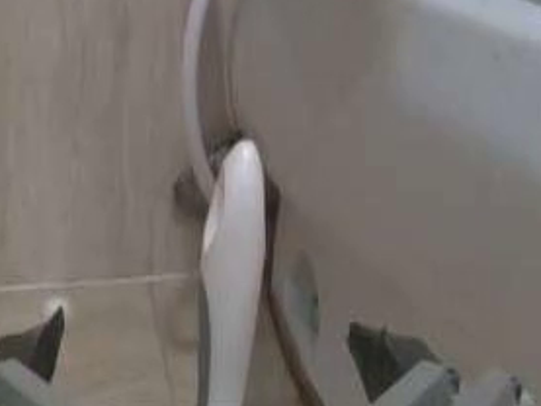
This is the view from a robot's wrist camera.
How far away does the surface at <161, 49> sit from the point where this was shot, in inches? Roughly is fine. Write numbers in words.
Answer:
thirty-three inches
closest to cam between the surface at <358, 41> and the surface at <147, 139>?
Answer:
the surface at <358, 41>
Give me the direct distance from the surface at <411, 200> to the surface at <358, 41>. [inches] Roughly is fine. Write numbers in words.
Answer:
four inches
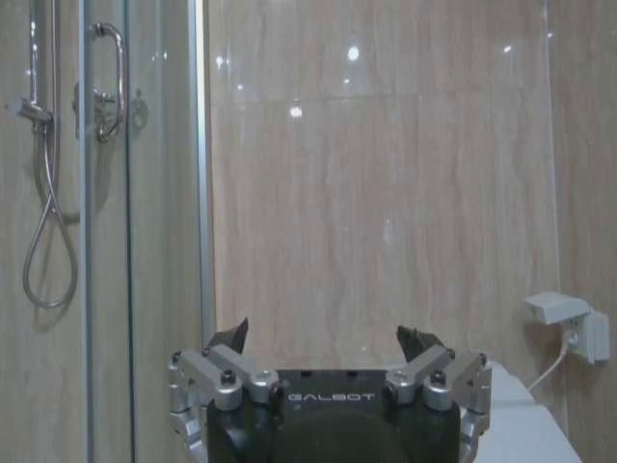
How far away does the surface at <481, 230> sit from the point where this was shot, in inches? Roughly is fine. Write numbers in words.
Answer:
thirty-nine inches
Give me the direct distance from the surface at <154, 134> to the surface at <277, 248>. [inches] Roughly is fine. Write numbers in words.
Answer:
seventeen inches
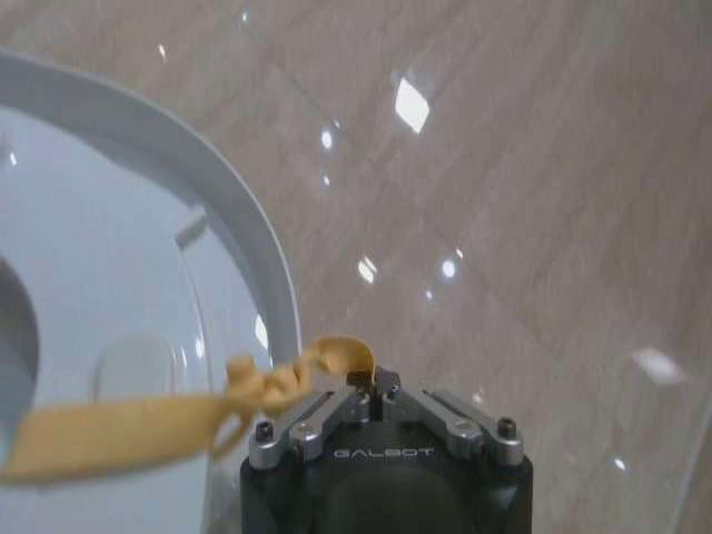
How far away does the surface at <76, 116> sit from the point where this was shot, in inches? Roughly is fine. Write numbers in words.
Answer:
ten inches
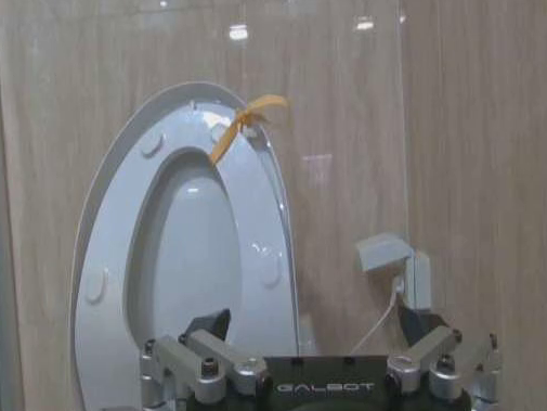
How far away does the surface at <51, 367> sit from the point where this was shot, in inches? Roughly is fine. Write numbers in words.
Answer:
forty inches
